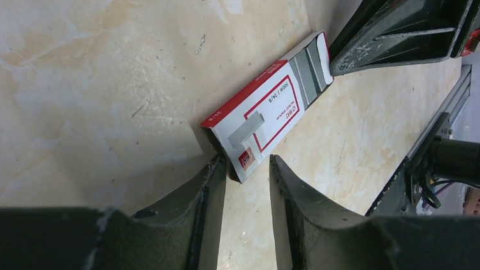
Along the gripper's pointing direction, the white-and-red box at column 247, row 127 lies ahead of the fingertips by 1.3 centimeters.
